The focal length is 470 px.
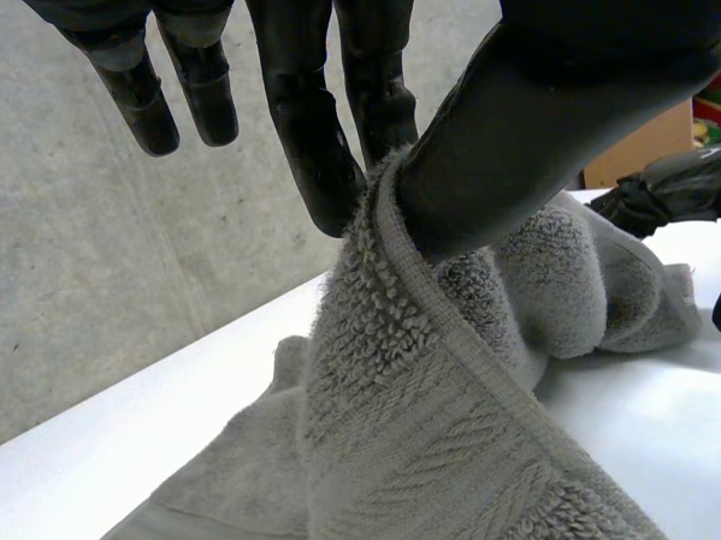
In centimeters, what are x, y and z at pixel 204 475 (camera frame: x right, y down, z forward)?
(-12.0, 15.8, 35.8)

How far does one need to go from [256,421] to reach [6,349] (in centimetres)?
37.9

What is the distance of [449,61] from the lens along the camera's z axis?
1.030 meters

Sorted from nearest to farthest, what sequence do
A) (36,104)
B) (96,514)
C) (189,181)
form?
1. (96,514)
2. (36,104)
3. (189,181)

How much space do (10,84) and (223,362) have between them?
410 mm

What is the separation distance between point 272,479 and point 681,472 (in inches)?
10.09

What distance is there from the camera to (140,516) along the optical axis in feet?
1.093

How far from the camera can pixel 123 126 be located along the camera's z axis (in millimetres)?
625

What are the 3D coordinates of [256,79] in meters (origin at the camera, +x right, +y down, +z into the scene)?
(-0.163, -0.300, 0.745)

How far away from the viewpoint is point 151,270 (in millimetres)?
657

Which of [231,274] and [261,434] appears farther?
[231,274]

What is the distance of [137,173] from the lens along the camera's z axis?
63.9 centimetres

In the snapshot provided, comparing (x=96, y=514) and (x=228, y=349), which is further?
(x=228, y=349)

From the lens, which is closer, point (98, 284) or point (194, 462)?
point (194, 462)

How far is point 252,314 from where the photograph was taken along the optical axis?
742mm

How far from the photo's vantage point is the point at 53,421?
22.42 inches

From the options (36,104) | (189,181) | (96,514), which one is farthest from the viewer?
(189,181)

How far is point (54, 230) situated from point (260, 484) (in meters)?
0.445

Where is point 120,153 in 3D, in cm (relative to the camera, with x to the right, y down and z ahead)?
(-31.8, -15.5, 62.4)

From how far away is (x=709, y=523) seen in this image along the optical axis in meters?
0.236

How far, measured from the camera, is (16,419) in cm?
56.2

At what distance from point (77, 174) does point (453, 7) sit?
2.744 feet

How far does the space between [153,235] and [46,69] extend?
0.233 metres
